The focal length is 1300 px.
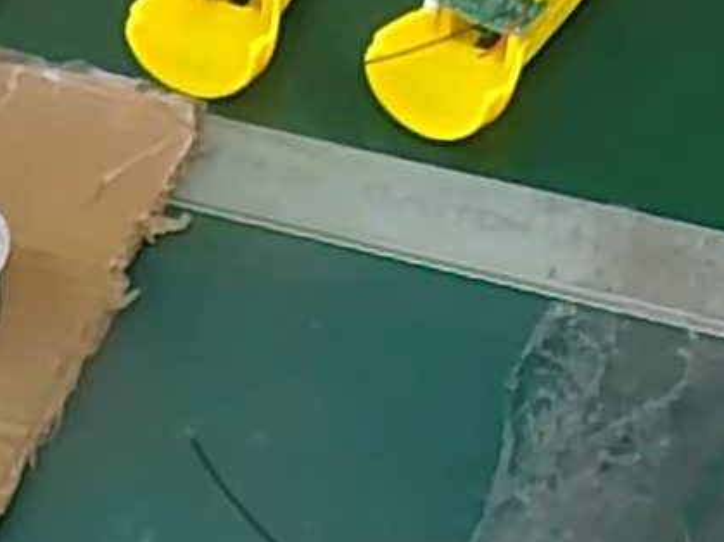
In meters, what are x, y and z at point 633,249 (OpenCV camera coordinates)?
(0.089, -0.007, 0.426)

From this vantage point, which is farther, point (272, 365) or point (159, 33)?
point (159, 33)

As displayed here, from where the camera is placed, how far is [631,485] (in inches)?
14.78

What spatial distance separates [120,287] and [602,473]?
159mm

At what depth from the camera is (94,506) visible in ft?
1.229

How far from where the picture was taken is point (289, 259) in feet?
1.386

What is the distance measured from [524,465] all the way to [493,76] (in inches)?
5.72

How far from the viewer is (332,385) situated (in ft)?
1.301

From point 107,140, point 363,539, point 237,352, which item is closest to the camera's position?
point 363,539

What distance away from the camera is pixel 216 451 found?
381 millimetres

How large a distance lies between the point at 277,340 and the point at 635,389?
0.111 m

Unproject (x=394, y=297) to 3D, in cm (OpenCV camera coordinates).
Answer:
(1.1, 0.9, 41.7)

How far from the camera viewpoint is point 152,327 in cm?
40.6

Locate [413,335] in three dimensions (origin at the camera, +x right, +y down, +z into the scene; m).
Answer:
(0.016, 0.020, 0.407)

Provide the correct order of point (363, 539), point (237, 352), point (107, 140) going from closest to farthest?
point (363, 539)
point (237, 352)
point (107, 140)

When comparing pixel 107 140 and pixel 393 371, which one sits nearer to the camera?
pixel 393 371

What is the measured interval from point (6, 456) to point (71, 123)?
13.1cm

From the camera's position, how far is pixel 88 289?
16.13 inches

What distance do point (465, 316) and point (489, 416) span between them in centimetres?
3.7

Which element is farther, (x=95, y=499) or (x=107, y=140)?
(x=107, y=140)

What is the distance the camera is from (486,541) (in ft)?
1.197

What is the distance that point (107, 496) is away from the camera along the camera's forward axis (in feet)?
1.231

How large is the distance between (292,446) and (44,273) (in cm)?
9.9
